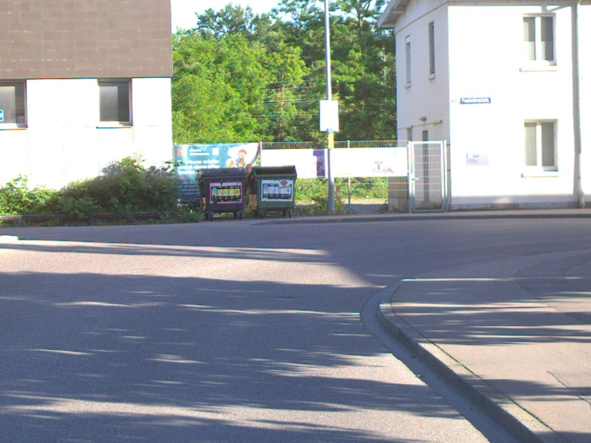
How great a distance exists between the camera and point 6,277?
24.6m

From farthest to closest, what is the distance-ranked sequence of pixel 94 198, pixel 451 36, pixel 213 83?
pixel 213 83, pixel 451 36, pixel 94 198

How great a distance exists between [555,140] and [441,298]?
33968 mm

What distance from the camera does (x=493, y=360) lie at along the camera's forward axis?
44.8 feet

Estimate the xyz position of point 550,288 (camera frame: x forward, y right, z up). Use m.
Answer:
(20.36, 2.83, -0.73)

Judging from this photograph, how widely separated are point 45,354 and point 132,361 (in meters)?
0.90

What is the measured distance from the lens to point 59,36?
4995 cm

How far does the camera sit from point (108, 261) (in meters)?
28.3

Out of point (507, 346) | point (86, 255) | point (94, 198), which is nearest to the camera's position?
point (507, 346)

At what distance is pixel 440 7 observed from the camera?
185 ft

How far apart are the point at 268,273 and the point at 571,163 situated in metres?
28.7

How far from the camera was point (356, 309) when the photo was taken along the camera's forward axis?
1962 centimetres

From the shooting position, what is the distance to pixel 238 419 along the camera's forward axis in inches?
439

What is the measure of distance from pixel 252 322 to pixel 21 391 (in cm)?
575

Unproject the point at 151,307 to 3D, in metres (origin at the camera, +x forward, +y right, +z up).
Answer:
(19.66, -1.56, -0.93)

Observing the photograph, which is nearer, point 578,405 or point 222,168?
point 578,405

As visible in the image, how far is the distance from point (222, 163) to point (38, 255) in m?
20.4

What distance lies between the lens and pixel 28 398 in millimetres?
11955

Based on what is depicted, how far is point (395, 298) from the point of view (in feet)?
69.7

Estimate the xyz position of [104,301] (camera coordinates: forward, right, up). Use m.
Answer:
(20.47, -2.16, -0.90)

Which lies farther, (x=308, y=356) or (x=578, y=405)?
(x=308, y=356)

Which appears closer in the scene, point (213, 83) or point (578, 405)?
point (578, 405)

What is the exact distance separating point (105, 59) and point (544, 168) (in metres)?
12.9
